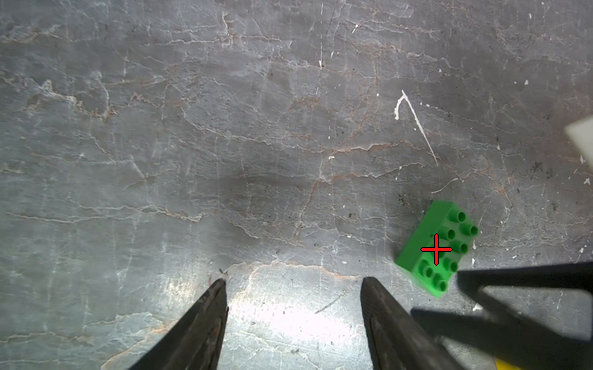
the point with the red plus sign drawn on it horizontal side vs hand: right
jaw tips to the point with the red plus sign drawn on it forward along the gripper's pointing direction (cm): 5.4
